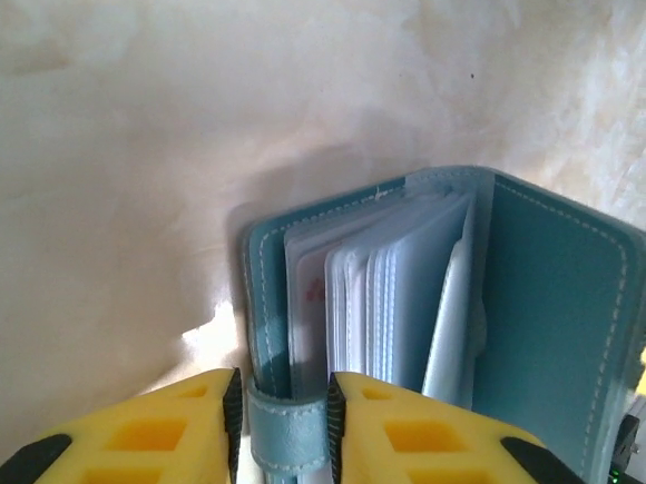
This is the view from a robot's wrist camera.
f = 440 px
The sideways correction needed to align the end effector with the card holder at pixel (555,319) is seven centimetres right.
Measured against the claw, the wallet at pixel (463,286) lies right.
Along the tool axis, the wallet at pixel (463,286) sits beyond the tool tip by four centimetres.
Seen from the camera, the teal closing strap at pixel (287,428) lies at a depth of ten centimetres.
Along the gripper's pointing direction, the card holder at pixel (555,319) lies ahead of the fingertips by two centimetres.
